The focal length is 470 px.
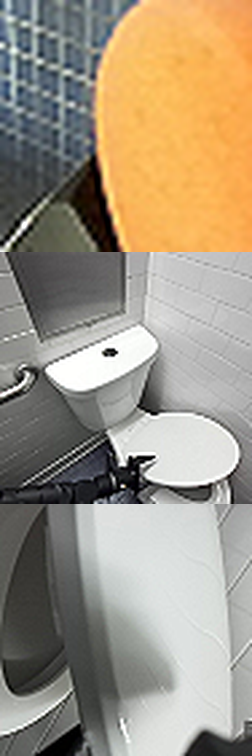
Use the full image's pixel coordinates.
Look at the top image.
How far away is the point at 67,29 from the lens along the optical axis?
733mm

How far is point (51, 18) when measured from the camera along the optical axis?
2.450 ft

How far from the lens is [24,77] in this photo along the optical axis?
838 millimetres

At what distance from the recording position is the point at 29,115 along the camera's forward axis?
86.8 cm

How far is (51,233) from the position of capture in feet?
1.446

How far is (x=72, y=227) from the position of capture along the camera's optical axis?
41.6 centimetres

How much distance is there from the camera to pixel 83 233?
16.05 inches

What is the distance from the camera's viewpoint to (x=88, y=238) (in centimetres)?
40.4

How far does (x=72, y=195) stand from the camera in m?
0.417

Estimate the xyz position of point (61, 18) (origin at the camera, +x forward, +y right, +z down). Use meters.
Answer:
(0.733, -0.089, -0.157)
